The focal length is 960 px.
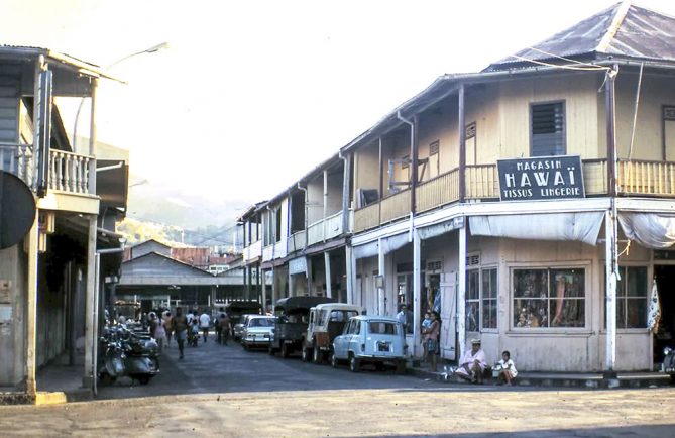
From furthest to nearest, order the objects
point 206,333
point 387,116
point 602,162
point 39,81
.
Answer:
point 206,333
point 387,116
point 602,162
point 39,81

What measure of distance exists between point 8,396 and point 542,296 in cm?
1371

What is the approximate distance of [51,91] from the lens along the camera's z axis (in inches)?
684

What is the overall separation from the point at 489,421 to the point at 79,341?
3145 cm

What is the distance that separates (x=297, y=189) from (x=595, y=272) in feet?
78.1

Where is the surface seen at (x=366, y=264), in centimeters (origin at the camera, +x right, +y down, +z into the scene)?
(118, 185, 3862)

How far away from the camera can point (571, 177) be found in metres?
23.2

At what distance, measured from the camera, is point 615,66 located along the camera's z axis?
882 inches

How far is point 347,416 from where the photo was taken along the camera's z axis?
14555 millimetres

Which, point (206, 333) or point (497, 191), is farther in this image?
point (206, 333)

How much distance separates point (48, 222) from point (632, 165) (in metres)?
13.6

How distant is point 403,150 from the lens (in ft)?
113

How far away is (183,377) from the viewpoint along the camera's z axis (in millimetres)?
24297

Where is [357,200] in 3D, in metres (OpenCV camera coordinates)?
(0.77, -0.71, 36.50)

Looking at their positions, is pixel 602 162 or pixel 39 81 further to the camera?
pixel 602 162

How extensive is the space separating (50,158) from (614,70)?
42.1 ft

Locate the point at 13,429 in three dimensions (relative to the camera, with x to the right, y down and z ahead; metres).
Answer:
(-4.54, 2.95, 13.39)

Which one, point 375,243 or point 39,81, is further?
point 375,243

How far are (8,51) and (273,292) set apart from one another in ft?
124

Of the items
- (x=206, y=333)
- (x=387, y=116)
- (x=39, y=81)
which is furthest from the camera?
(x=206, y=333)

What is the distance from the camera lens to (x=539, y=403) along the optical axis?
16.7 m

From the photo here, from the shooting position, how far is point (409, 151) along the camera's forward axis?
33562 mm

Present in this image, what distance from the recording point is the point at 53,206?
18.5 metres
